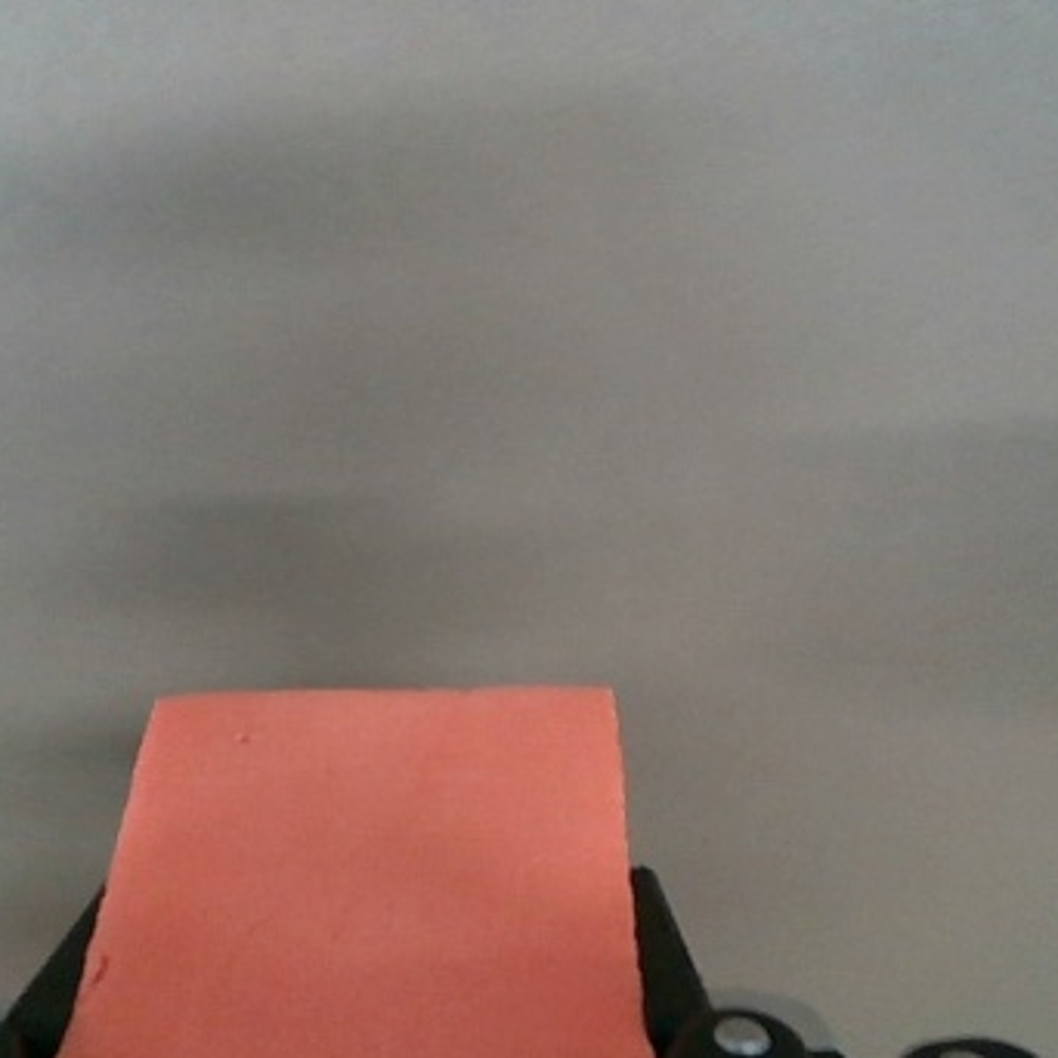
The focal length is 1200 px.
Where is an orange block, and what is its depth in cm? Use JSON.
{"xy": [363, 991], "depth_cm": 12.7}
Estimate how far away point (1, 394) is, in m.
0.31
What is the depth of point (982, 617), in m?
0.30
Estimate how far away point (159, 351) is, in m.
0.30
